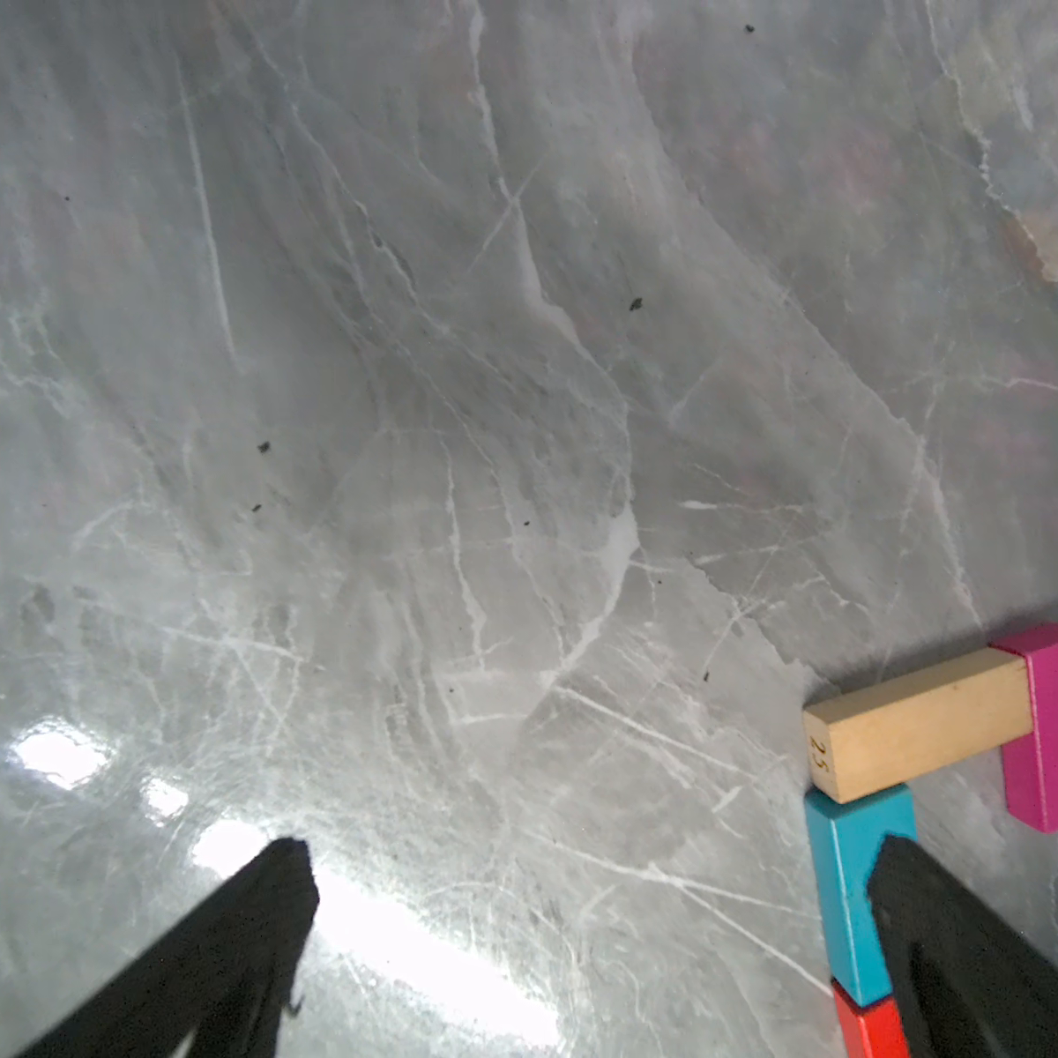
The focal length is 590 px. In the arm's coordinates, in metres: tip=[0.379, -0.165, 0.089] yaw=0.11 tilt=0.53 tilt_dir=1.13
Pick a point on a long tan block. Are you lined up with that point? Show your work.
Long tan block: pixel (909, 725)
Spot straight below the gripper: (532, 714)
Error right in the image ≈ 0.116 m
Error up in the image ≈ -0.010 m
Image right, in the arm's axes = (cos(yaw), sin(yaw)) = (cos(0.11), sin(0.11)) = (0.994, 0.110)
Image up, in the arm's axes = (-sin(yaw), cos(yaw)) = (-0.110, 0.994)
Move = error right × image right + error up × image up = 0.116 × (0.994, 0.110) + (-0.010) × (-0.110, 0.994) = (0.116, 0.003) m
Target = tip + move = (0.379, -0.165) + (0.116, 0.003) = (0.495, -0.162) m
Length of the move = √(0.116² + 0.003²) = 0.116 m
Lined up (within 0.02 m)? 0.116 ≥ 0.02, so no
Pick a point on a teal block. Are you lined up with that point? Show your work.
Teal block: pixel (851, 828)
Spot straight below the gripper: (532, 714)
Error right in the image ≈ 0.096 m
Error up in the image ≈ -0.039 m
Image right, in the arm's axes = (cos(yaw), sin(yaw)) = (cos(0.11), sin(0.11)) = (0.994, 0.110)
Image up, in the arm's axes = (-sin(yaw), cos(yaw)) = (-0.110, 0.994)
Move = error right × image right + error up × image up = 0.096 × (0.994, 0.110) + (-0.039) × (-0.110, 0.994) = (0.100, -0.028) m
Target = tip + move = (0.379, -0.165) + (0.100, -0.028) = (0.479, -0.193) m
Length of the move = √(0.100² + (-0.028)²) = 0.104 m
Lined up (within 0.02 m)? 0.104 ≥ 0.02, so no
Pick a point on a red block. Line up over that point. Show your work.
Red block: pixel (874, 1023)
Spot straight below the gripper: (532, 714)
Error right in the image ≈ 0.107 m
Error up in the image ≈ -0.100 m
Image right, in the arm's axes = (cos(yaw), sin(yaw)) = (cos(0.11), sin(0.11)) = (0.994, 0.110)
Image up, in the arm's axes = (-sin(yaw), cos(yaw)) = (-0.110, 0.994)
Move = error right × image right + error up × image up = 0.107 × (0.994, 0.110) + (-0.100) × (-0.110, 0.994) = (0.117, -0.088) m
Target = tip + move = (0.379, -0.165) + (0.117, -0.088) = (0.496, -0.253) m
Length of the move = √(0.117² + (-0.088)²) = 0.146 m
Already lined up (within 0.02 m)? 0.146 ≥ 0.02, so no
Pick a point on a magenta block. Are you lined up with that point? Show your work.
Magenta block: pixel (1050, 762)
Spot straight below the gripper: (532, 714)
Error right in the image ≈ 0.171 m
Error up in the image ≈ -0.026 m
Image right, in the arm's axes = (cos(yaw), sin(yaw)) = (cos(0.11), sin(0.11)) = (0.994, 0.110)
Image up, in the arm's axes = (-sin(yaw), cos(yaw)) = (-0.110, 0.994)
Move = error right × image right + error up × image up = 0.171 × (0.994, 0.110) + (-0.026) × (-0.110, 0.994) = (0.173, -0.007) m
Target = tip + move = (0.379, -0.165) + (0.173, -0.007) = (0.552, -0.172) m
Length of the move = √(0.173² + (-0.007)²) = 0.173 m
Lined up (within 0.02 m)? 0.173 ≥ 0.02, so no
